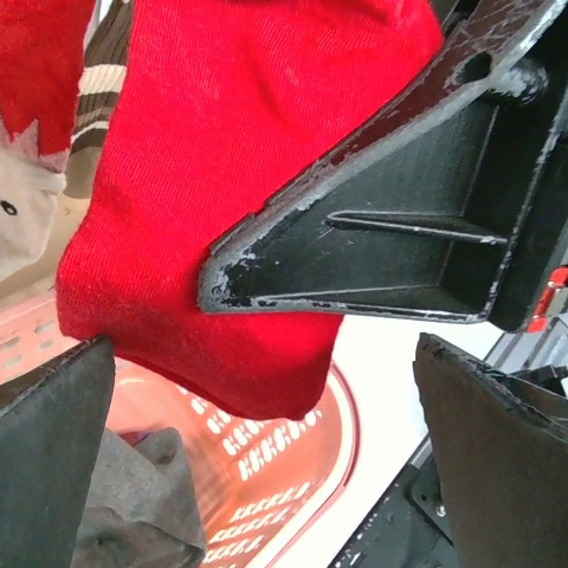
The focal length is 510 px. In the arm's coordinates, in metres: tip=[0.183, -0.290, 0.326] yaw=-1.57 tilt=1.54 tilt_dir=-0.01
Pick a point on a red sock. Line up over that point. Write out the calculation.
Red sock: at (260, 77)
Where the gripper would land: (263, 346)
Error right in the picture ≈ -0.024 m
Error up in the picture ≈ 0.030 m
Picture right, in the arm's axes = (cos(yaw), sin(yaw)) = (cos(-1.57), sin(-1.57)) = (0.001, -1.000)
Picture up, in the arm's axes = (-sin(yaw), cos(yaw)) = (1.000, 0.001)
Move = error right · picture right + error up · picture up = -0.024 · (0.001, -1.000) + 0.030 · (1.000, 0.001) = (0.030, 0.024) m
Goal = tip + move = (0.183, -0.290) + (0.030, 0.024) = (0.213, -0.266) m
Length of the move = √(0.030² + 0.024²) = 0.038 m
Lined up to begin with (within 0.02 m)? 0.038 ≥ 0.02, so no
